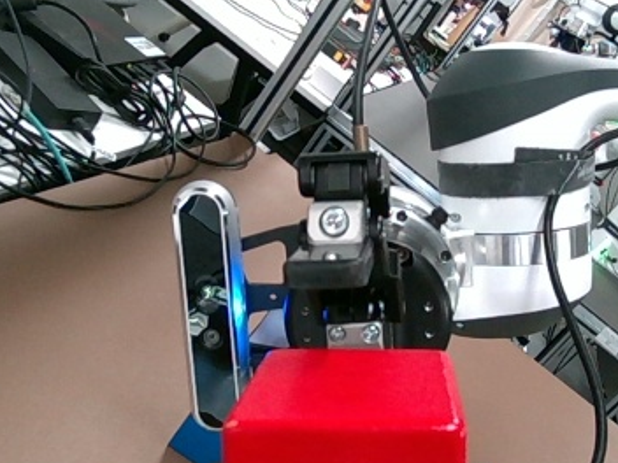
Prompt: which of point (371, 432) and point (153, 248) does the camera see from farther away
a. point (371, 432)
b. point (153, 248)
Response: b

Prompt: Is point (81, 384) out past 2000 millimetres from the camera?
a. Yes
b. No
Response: b

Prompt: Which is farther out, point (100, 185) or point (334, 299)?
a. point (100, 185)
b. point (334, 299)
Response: a

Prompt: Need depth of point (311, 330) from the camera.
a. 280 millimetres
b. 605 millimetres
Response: a

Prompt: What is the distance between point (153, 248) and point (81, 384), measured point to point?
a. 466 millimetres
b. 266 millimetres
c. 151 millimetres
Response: b

